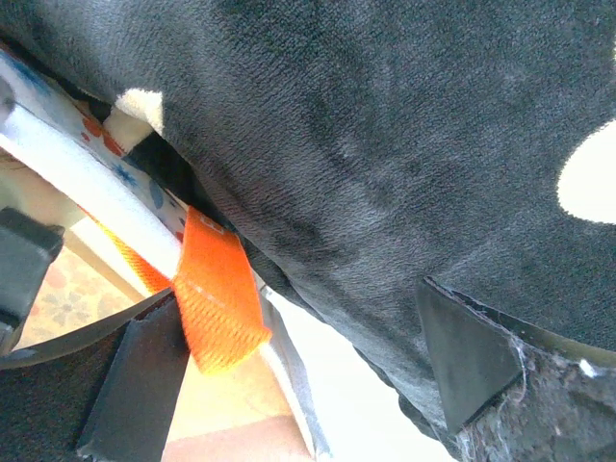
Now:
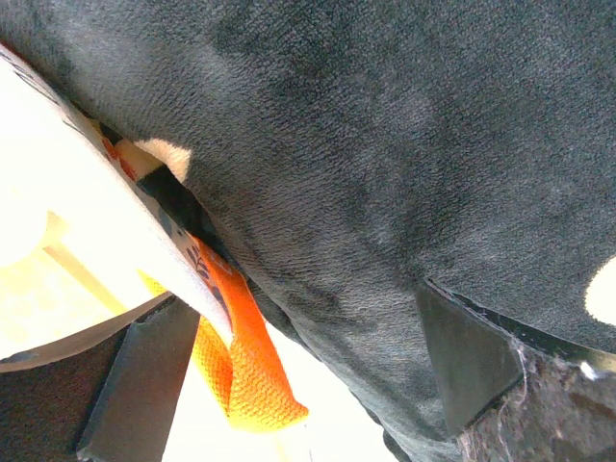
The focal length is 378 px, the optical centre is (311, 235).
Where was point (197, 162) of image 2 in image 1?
[169, 104]
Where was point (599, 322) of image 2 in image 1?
[575, 219]
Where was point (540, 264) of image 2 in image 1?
[505, 159]
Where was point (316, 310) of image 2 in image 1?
[300, 248]
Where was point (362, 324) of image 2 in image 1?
[344, 254]
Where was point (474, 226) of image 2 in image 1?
[433, 125]
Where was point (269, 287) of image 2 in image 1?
[257, 235]
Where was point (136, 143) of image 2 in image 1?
[117, 105]
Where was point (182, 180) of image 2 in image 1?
[160, 131]
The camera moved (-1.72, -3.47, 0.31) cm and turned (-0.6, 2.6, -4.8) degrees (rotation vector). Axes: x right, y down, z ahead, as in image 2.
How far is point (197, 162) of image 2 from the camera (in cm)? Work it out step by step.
Match in image 1: (169, 104)
Lens distortion: small
Without the rotation = (169, 104) rotated by (0.6, -2.6, 4.8) degrees = (160, 85)
Disparity in y = 85 - 162 = -77 px
Pixels from centre = 85 - 235 = -150 px
Depth = (focal length · move down - pixels from centre · move ahead) / disparity = (378 · (-3.47) - (-150) · 0.31) / (-77) = (-1311.66 - (-46.5)) / (-77) = -1265.16 / (-77) = 16.4 cm
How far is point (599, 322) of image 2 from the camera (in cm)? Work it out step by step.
Match in image 1: (575, 219)
Lens distortion: small
Without the rotation = (575, 219) rotated by (0.6, -2.6, 4.8) degrees = (551, 236)
Disparity in y = 236 - 322 = -86 px
Pixels from centre = 236 - 235 = 1 px
Depth = (focal length · move down - pixels from centre · move ahead) / disparity = (378 · (-3.47) - 1 · 0.31) / (-86) = (-1311.66 - 0.31) / (-86) = -1311.97 / (-86) = 15.3 cm
